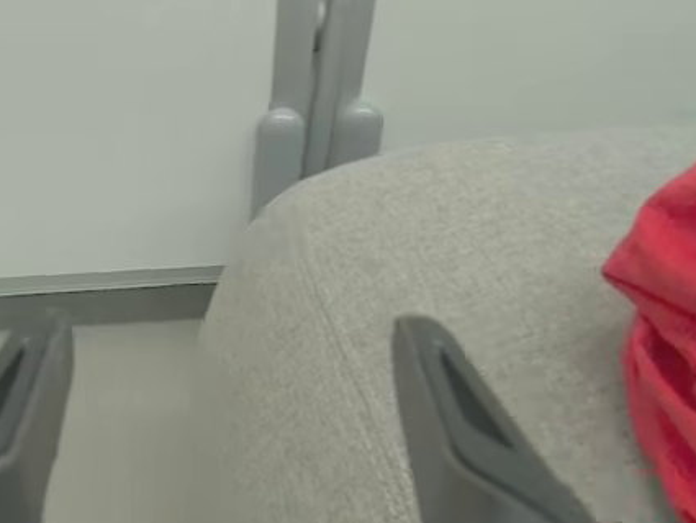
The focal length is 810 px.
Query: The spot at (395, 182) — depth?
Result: 0.377 meters
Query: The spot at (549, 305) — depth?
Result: 0.301 meters
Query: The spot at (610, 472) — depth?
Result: 0.247 meters
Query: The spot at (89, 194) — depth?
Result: 0.644 meters
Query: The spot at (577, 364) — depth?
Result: 0.279 meters
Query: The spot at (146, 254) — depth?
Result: 0.698 meters
